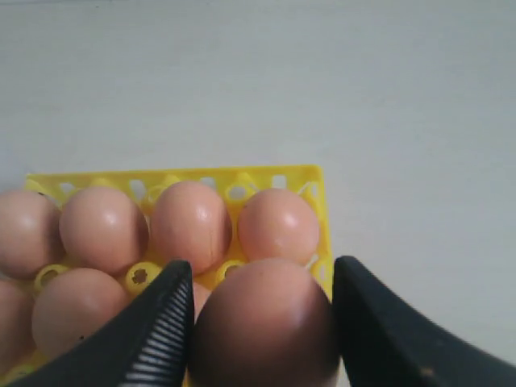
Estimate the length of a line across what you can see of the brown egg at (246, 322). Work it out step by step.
Actual size ≈ 3.6 cm
Endpoints: (197, 322), (333, 322)
Size in the image = 333 − 197 = 136 px
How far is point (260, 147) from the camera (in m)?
0.304
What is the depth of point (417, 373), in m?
0.063
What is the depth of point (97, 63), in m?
0.372
